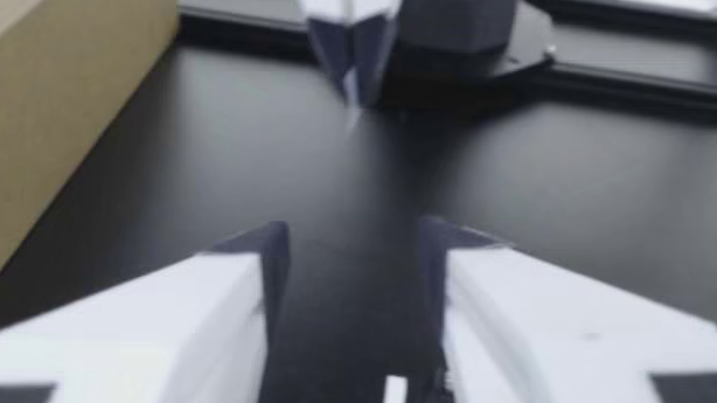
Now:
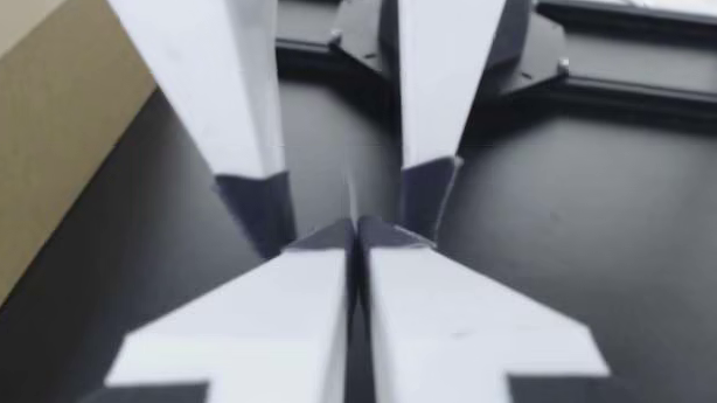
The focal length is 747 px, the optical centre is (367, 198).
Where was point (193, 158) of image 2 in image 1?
[188, 132]
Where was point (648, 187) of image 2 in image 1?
[631, 169]
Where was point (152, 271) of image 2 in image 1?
[148, 237]
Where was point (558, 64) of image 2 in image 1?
[545, 51]
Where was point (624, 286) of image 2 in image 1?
[606, 260]
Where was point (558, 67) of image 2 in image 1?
[545, 53]
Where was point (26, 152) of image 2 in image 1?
[27, 117]
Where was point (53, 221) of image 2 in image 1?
[50, 188]
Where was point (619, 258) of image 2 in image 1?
[602, 234]
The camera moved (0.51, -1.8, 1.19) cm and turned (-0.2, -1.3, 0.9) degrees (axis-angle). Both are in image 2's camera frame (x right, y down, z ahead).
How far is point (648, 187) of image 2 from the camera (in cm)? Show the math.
Same point in image 1: (631, 169)
Lens distortion: small
With the camera's turn undone = (631, 169) rotated by (0.2, 1.3, -0.9) degrees = (650, 162)
Shift in y = 162 - 187 = -25 px
Pixels from centre = 162 - 198 = -36 px
Depth = (focal length * move down - pixels from centre * move ahead) / shift = (747 * (-1.8) - (-36) * 1.19) / (-25) = (-1344.6 - (-42.84)) / (-25) = -1301.76 / (-25) = 52.1 cm
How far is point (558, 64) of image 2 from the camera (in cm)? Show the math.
Same point in image 1: (545, 51)
Lens distortion: small
With the camera's turn undone = (545, 51) rotated by (0.2, 1.3, -0.9) degrees = (561, 45)
Shift in y = 45 - 64 = -19 px
Pixels from centre = 45 - 198 = -153 px
Depth = (focal length * move down - pixels from centre * move ahead) / shift = (747 * (-1.8) - (-153) * 1.19) / (-19) = (-1344.6 - (-182.07)) / (-19) = -1162.53 / (-19) = 61.2 cm
